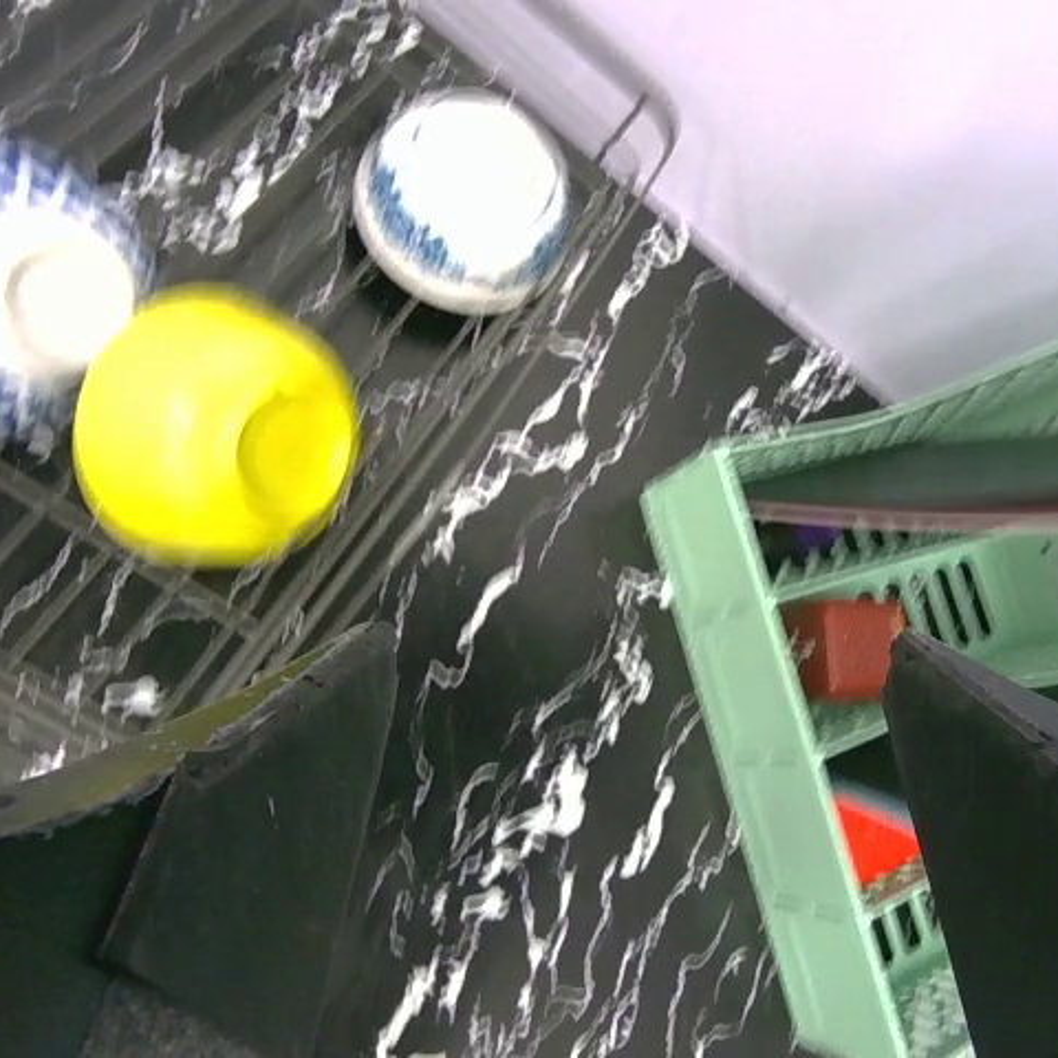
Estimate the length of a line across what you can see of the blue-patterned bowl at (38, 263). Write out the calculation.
True span ~ 10.7 cm
Opposite edges: (40, 148), (40, 428)
Apparent span = 428 - 148 = 280 px
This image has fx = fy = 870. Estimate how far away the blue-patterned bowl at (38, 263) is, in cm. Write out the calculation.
Distance = focal length * true span / apparent span = 870 * 10.7 / 280 = 33.2 cm
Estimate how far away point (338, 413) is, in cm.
35.6
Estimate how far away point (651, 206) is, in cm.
56.9
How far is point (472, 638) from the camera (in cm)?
45.3
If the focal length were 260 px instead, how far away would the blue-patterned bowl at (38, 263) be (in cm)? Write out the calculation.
Distance = focal length * true span / apparent span = 260 * 10.7 / 280 = 9.9 cm
